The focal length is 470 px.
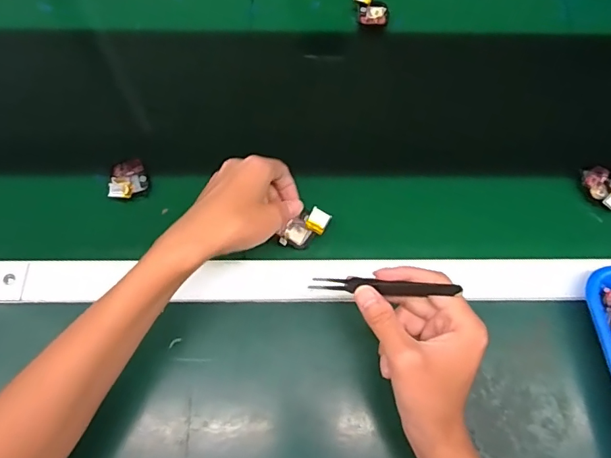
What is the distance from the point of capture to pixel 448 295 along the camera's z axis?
14.10 inches

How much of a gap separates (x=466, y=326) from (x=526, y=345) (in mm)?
124

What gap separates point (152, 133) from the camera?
77.2 centimetres

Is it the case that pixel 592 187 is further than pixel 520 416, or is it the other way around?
pixel 592 187

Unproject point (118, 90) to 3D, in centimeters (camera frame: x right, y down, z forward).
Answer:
(-28.8, -21.3, 72.0)

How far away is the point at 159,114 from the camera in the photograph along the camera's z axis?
74.8cm

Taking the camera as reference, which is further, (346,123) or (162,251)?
(346,123)

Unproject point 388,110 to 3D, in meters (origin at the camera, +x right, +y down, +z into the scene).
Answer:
(0.112, -0.162, 0.638)

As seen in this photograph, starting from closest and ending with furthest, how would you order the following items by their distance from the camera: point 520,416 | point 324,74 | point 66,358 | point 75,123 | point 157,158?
point 66,358 < point 520,416 < point 324,74 < point 75,123 < point 157,158

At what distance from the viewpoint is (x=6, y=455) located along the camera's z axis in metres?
0.300

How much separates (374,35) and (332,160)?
0.553 feet

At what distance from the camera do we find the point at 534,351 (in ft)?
1.409

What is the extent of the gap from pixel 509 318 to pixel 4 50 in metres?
0.682

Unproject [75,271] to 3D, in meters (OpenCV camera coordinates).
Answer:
(-0.229, 0.042, 0.466)

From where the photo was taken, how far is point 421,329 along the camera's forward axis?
378 mm

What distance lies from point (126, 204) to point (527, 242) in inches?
16.41

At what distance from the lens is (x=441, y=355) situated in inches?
13.24

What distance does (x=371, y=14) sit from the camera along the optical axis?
1.927 ft

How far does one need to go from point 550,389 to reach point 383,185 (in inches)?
9.78

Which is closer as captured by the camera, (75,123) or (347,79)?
(347,79)

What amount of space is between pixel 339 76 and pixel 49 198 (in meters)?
0.371

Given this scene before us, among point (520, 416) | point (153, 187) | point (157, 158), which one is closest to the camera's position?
point (520, 416)

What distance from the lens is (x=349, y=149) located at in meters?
0.653
